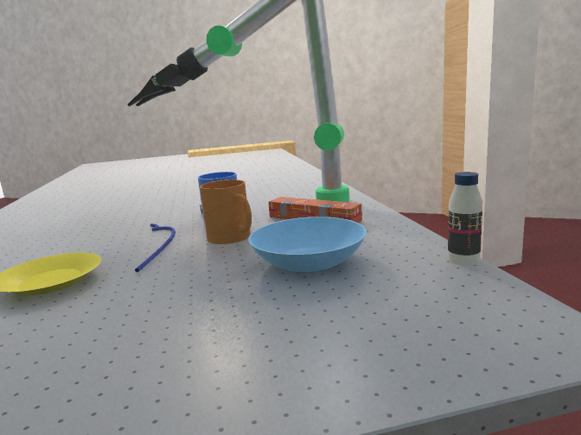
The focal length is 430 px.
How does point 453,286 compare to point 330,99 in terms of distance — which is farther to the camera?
point 330,99

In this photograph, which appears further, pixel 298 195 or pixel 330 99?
pixel 298 195

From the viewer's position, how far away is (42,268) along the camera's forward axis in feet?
2.298

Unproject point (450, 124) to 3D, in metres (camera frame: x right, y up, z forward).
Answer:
(1.020, 0.591, 2.729)

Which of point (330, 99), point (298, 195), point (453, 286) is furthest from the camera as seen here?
point (298, 195)

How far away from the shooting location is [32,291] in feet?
1.991

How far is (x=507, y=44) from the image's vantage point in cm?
178.1

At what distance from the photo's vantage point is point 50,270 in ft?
2.299

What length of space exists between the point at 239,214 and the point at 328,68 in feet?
1.238

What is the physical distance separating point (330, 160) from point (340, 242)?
0.315m

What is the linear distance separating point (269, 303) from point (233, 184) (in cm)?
33.7

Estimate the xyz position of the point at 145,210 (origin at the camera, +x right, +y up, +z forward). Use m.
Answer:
(-0.354, 0.018, 1.072)

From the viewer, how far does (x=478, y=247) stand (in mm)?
596

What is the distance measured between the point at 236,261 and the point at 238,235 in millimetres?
99

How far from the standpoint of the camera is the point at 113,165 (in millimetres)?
1960

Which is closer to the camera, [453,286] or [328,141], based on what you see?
[453,286]

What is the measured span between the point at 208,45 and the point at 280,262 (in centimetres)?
58.5

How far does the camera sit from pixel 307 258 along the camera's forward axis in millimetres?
568

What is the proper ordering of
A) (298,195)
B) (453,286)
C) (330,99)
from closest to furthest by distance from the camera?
(453,286) → (330,99) → (298,195)

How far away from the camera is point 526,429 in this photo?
109.6 cm

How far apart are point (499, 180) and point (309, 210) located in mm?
1422

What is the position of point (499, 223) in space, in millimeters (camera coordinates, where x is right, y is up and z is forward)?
(974, -27, 1995)

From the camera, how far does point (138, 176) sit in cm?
159.4
